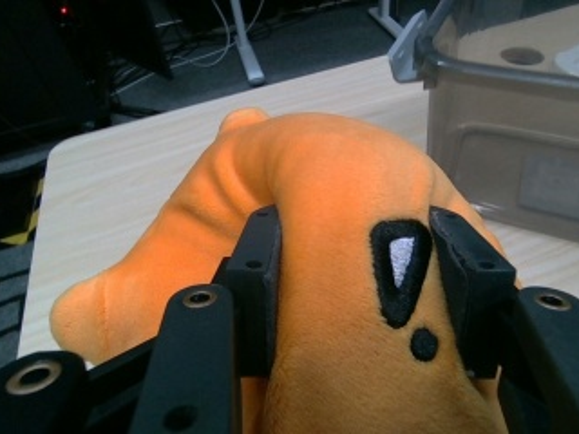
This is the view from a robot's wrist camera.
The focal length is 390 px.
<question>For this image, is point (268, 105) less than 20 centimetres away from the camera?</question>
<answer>No</answer>
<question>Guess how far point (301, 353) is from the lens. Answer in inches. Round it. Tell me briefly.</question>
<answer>The distance from the camera to point (301, 353) is 3 inches.</answer>
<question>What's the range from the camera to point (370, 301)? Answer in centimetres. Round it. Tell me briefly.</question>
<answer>The range from the camera to point (370, 301) is 8 centimetres.</answer>
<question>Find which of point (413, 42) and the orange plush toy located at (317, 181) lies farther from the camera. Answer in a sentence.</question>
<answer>Comparing the orange plush toy located at (317, 181) and point (413, 42), the more distant object is point (413, 42).</answer>
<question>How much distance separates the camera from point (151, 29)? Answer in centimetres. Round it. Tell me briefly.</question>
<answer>In camera coordinates, point (151, 29) has a depth of 150 centimetres.</answer>
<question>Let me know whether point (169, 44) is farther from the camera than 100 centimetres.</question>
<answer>Yes</answer>
